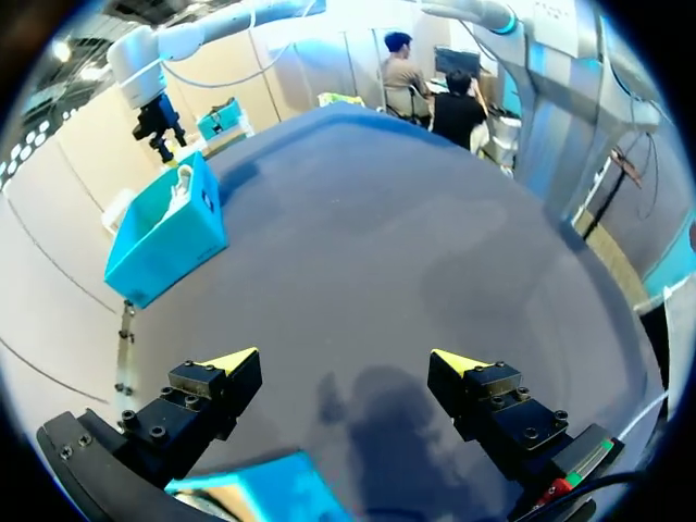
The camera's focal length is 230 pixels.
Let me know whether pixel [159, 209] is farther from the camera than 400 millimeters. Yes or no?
yes
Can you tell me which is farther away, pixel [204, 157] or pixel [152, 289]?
pixel [204, 157]
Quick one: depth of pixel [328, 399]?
254 millimeters
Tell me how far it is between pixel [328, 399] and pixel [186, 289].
367 millimeters
